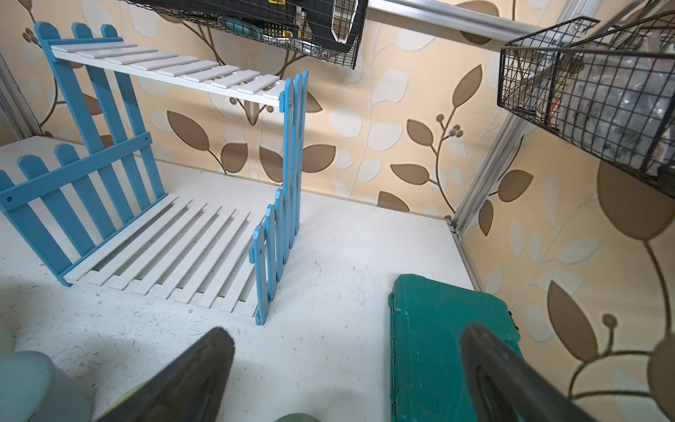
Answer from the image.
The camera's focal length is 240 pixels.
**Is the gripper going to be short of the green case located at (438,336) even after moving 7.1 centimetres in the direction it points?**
Yes

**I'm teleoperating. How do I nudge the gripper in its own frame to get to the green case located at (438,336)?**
It's 5.2 inches right, 8.3 inches down and 6.2 inches forward in the gripper's frame.

